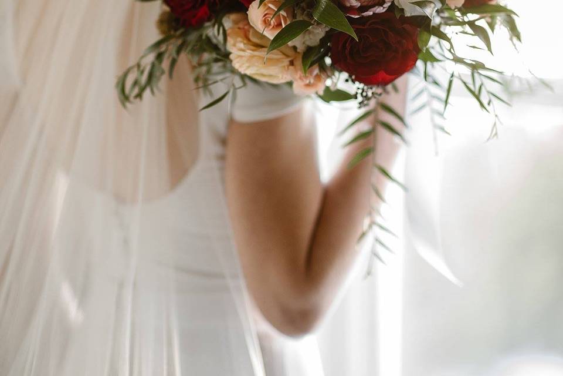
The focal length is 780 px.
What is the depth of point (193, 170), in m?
0.951
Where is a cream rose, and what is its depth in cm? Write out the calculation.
Pixel: (256, 52)
Edge pixels: (228, 29), (290, 80)
Size in pixels = √((290 − 228)² + (80 − 29)²) = 80 px
Actual size ≈ 7.5 cm
Depth = focal length × actual size ÷ size in pixels = 780 × 7.5 ÷ 80 = 73.1 cm
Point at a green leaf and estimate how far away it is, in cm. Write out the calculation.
Pixel: (490, 10)
Edge pixels: (465, 9), (517, 14)
Size in pixels = √((517 − 465)² + (14 − 9)²) = 52 px
Actual size ≈ 4.8 cm
Depth = focal length × actual size ÷ size in pixels = 780 × 4.8 ÷ 52 = 72.0 cm
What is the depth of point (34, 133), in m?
0.861
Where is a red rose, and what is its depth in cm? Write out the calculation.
Pixel: (376, 49)
Edge pixels: (332, 59), (417, 39)
Size in pixels = √((417 − 332)² + (59 − 39)²) = 87 px
Actual size ≈ 7.8 cm
Depth = focal length × actual size ÷ size in pixels = 780 × 7.8 ÷ 87 = 69.9 cm
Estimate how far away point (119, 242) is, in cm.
86.9
